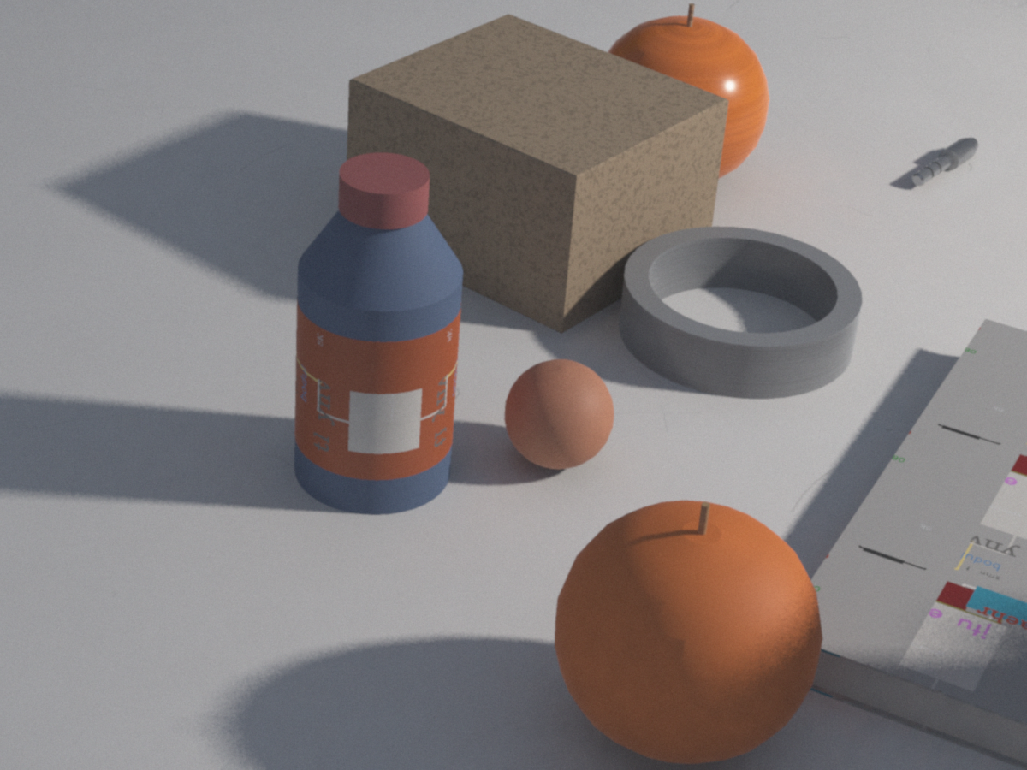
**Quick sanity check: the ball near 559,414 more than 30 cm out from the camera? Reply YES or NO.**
YES

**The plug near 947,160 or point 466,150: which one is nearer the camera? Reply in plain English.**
Closer: point 466,150

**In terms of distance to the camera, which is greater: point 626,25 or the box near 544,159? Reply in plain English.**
Point 626,25 is further away.

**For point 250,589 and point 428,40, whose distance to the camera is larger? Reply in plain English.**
point 428,40

